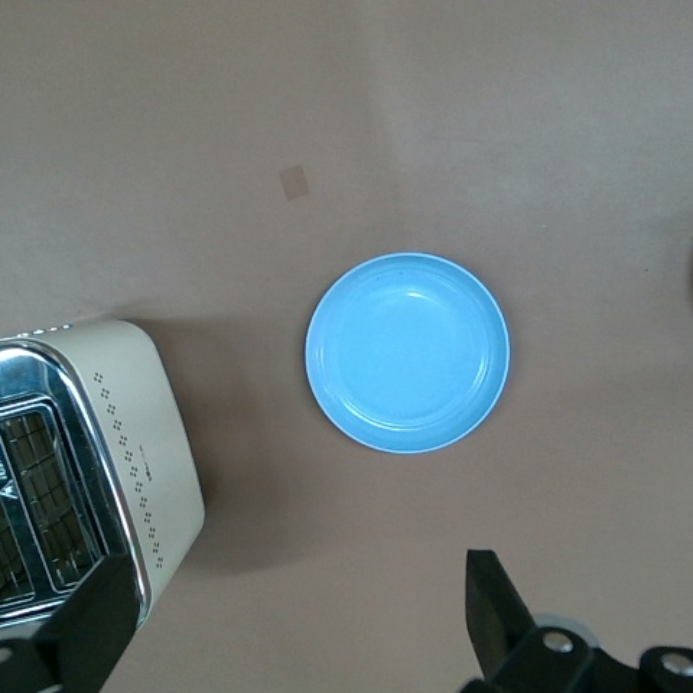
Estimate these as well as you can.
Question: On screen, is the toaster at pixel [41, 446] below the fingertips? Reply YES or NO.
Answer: NO.

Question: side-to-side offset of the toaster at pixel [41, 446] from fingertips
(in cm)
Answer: 21.7 cm to the left.

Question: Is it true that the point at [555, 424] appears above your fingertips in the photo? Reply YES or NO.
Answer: YES.

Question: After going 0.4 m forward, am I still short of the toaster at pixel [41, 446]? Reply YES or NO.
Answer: NO.

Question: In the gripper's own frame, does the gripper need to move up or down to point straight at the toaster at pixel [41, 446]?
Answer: Down.

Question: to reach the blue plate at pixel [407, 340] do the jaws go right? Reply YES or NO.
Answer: YES.

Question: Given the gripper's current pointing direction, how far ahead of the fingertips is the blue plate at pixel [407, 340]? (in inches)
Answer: 15.7 in.

